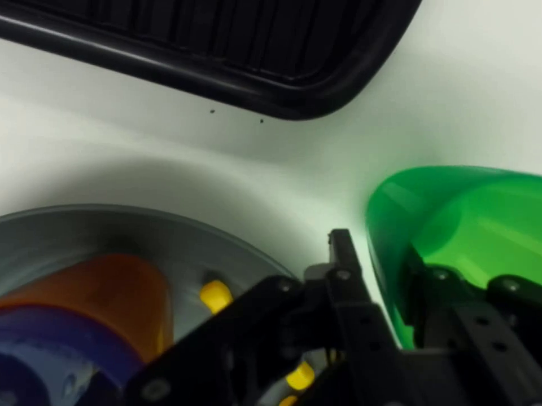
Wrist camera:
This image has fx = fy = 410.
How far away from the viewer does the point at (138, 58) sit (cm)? 17.8 centimetres
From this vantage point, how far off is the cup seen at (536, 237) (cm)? 17.2 centimetres
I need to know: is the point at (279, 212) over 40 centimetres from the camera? no
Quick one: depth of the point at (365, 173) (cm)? 21.6 centimetres
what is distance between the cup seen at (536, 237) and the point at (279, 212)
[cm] 12.0 centimetres
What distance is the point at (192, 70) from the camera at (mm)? 180 millimetres
